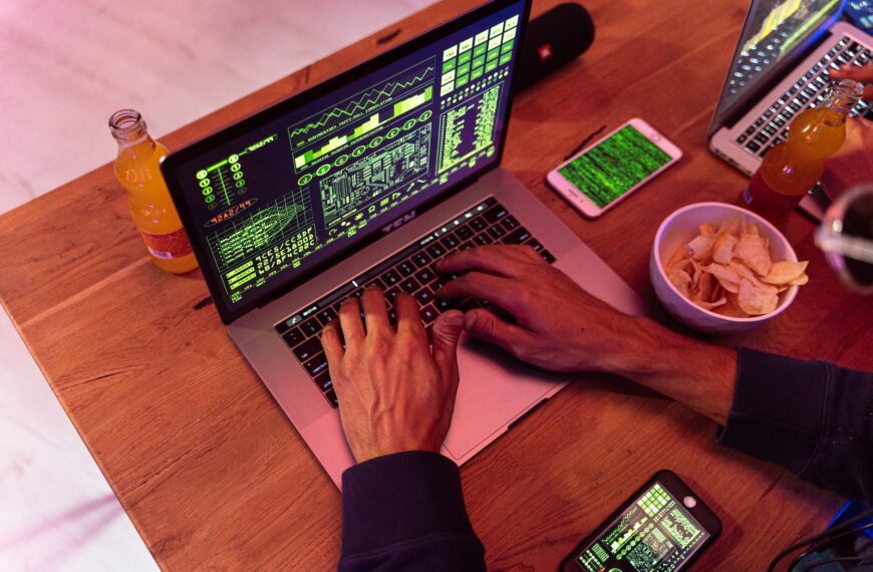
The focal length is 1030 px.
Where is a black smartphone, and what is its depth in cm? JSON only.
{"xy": [648, 531], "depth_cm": 92.4}
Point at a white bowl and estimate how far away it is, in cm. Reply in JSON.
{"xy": [684, 234], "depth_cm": 102.3}
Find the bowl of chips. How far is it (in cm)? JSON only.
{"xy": [723, 269], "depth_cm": 98.0}
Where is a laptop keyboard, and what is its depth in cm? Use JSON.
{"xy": [408, 281], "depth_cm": 101.1}
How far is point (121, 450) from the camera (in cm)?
93.7
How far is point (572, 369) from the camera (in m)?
0.975
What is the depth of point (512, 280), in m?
0.985
